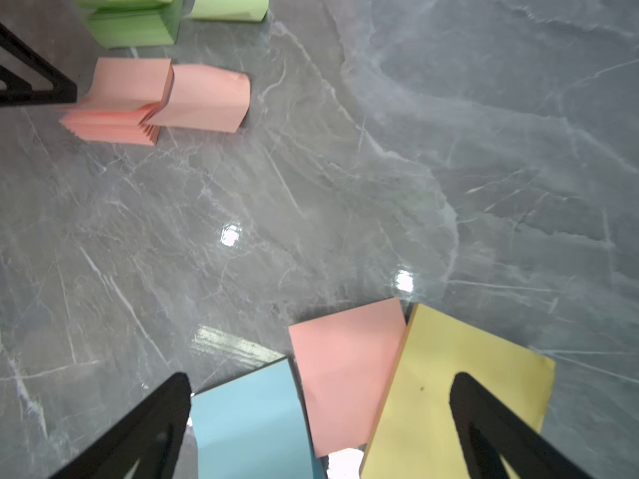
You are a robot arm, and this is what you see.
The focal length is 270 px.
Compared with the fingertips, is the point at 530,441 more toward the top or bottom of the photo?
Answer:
bottom
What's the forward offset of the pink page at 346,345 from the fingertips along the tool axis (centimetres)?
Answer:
approximately 6.8 centimetres
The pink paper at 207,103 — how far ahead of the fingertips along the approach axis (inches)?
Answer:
approximately 7.7 inches
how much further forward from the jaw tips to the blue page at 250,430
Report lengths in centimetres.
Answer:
approximately 4.3 centimetres
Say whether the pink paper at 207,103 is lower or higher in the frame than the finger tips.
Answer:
higher
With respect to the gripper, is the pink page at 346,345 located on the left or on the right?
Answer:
right
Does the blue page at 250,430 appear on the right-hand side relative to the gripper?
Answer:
no
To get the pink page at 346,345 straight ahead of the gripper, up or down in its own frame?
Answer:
down
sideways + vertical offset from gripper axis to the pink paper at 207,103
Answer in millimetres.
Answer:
left: 102 millimetres, up: 78 millimetres
